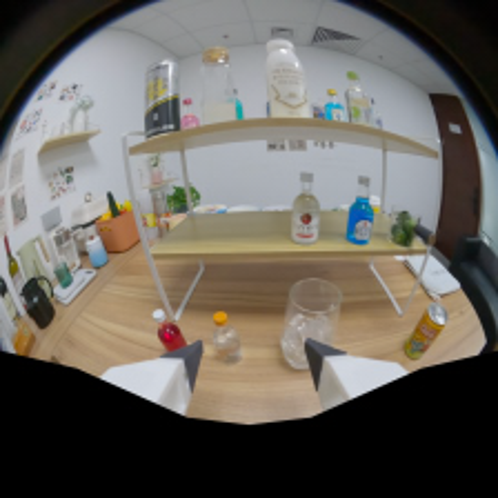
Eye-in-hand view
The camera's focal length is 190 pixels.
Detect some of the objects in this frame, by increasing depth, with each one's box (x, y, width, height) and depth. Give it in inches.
clear glass cup: [387, 205, 33, 42]; 9.1 in
blue liquor bottle: [347, 176, 27, 69]; 9.2 in
clear bottle with orange cap: [213, 311, 29, 51]; 9.6 in
red bottle: [153, 309, 34, 42]; 9.9 in
white bottle: [291, 173, 29, 72]; 9.9 in
clear glass cup: [280, 278, 62, 91]; 10.3 in
two-tier wooden shelf: [122, 118, 316, 200]; 12.5 in
orange storage box: [96, 211, 44, 42]; 24.9 in

